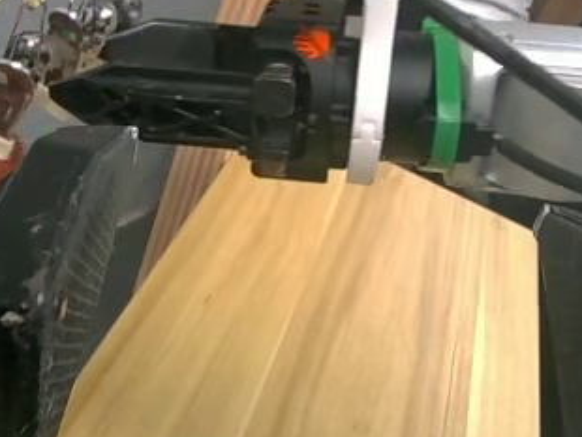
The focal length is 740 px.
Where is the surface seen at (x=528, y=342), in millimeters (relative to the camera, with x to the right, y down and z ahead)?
(178, 94, 568)

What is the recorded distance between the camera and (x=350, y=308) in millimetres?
546

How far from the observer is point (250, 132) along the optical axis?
0.808 ft

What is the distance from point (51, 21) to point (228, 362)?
12.03 inches

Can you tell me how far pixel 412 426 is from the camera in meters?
0.49

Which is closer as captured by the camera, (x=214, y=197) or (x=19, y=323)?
(x=19, y=323)

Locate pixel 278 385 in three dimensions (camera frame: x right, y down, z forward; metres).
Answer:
(-0.009, 0.107, 0.487)

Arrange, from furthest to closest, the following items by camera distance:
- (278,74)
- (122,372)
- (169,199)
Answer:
1. (169,199)
2. (122,372)
3. (278,74)

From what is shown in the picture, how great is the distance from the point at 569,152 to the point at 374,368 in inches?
11.48

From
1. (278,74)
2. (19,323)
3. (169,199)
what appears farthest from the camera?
(169,199)

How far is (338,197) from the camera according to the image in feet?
2.06

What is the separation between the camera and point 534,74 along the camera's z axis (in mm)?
225

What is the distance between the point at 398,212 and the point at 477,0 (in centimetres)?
92.2

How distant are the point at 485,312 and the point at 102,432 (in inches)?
11.67

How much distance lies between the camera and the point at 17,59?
22.5cm

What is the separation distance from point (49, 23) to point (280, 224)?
0.37 m

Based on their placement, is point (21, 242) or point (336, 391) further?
point (336, 391)

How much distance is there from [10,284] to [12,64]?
0.18 metres

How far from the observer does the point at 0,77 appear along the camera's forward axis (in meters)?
0.23

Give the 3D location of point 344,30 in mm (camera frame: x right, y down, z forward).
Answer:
(17, -62, 243)

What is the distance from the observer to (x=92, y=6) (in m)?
0.24

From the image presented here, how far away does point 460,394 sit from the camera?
518mm

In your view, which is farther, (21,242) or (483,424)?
(483,424)
